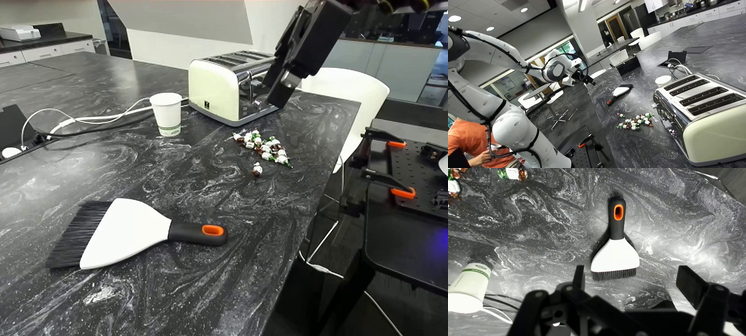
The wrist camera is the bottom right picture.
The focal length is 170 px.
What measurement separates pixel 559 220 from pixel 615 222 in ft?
0.43

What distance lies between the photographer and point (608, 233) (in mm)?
453

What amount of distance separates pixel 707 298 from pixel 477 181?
40.5cm

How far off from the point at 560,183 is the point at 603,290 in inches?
16.80

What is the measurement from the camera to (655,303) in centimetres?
77.7

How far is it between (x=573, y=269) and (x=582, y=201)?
0.23 meters

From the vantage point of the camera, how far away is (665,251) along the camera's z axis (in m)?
0.53

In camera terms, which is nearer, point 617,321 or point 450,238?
point 617,321

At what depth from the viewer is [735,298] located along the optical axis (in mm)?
112

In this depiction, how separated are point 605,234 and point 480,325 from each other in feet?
2.29

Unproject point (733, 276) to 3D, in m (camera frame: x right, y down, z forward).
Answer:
(0.545, 0.099, 0.688)

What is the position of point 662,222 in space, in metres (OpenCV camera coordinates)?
(0.169, -0.080, 0.449)

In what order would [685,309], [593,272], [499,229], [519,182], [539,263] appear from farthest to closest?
[685,309], [593,272], [539,263], [499,229], [519,182]

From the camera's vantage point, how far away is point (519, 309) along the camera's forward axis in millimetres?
93

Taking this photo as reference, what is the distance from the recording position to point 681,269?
15.3 centimetres

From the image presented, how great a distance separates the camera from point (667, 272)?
0.61 meters

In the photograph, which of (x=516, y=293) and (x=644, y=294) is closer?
(x=516, y=293)

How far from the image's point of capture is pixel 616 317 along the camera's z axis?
8.2 cm

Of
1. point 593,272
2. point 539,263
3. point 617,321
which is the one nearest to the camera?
point 617,321

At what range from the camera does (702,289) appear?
0.12 metres

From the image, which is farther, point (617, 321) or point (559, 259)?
point (559, 259)

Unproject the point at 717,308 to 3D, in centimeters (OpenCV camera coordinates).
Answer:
(6.2, 2.9, 8.8)

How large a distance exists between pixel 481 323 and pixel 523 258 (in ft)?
1.52
